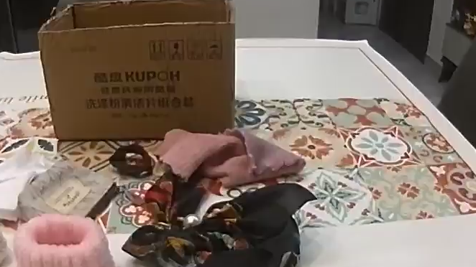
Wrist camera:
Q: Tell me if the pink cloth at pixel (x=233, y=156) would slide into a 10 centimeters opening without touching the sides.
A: Yep
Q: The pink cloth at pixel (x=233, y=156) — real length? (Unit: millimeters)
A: 155 millimeters
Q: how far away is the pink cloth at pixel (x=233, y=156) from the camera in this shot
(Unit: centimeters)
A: 48.8 centimeters
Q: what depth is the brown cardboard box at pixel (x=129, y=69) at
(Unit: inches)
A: 19.9 inches
